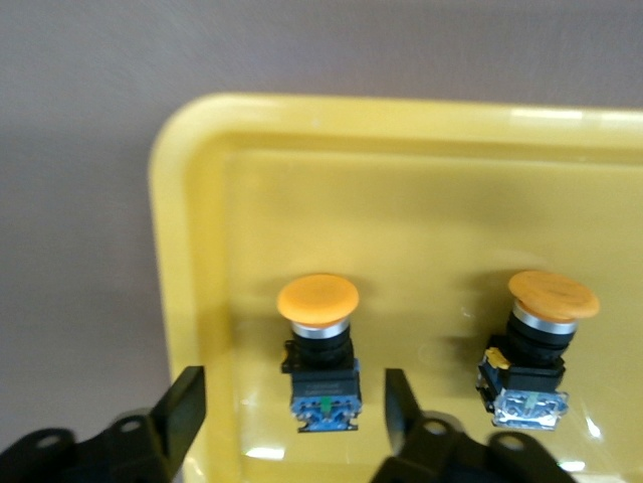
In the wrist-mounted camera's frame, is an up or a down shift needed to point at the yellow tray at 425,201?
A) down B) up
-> B) up
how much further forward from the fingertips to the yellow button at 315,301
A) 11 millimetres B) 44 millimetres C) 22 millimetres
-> C) 22 millimetres
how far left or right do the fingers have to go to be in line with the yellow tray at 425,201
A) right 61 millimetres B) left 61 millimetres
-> A) right 61 millimetres
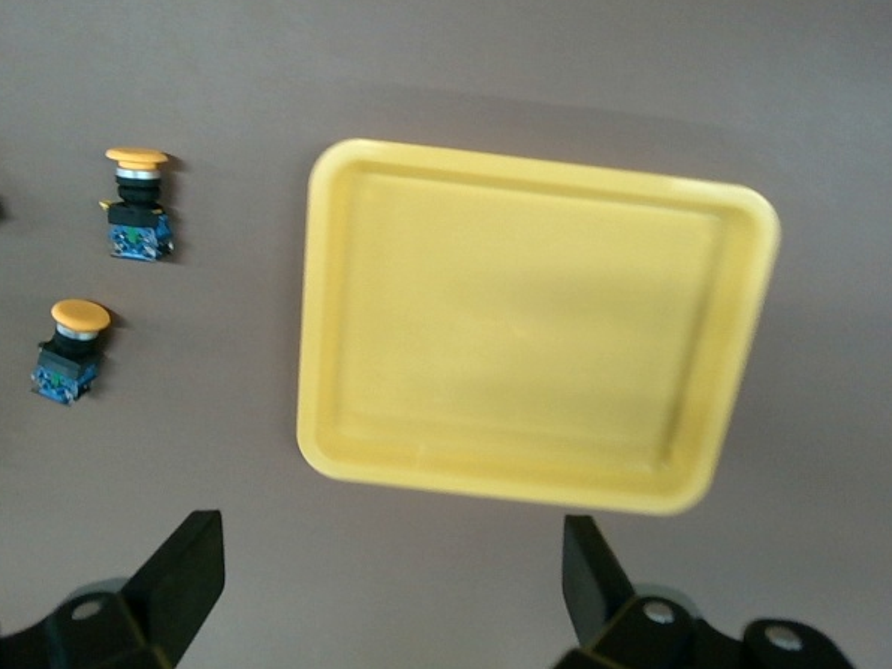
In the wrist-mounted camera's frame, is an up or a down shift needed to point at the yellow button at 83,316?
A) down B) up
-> B) up
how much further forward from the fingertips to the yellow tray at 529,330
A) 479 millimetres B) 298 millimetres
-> B) 298 millimetres
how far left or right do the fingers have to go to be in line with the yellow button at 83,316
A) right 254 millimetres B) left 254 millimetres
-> B) left 254 millimetres
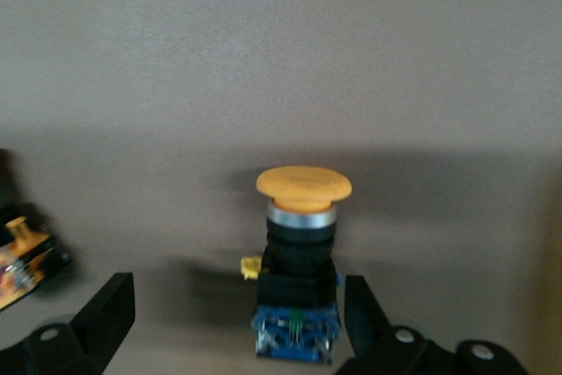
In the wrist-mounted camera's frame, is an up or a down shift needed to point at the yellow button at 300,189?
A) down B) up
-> B) up
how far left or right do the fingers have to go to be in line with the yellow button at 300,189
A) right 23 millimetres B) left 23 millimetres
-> A) right 23 millimetres
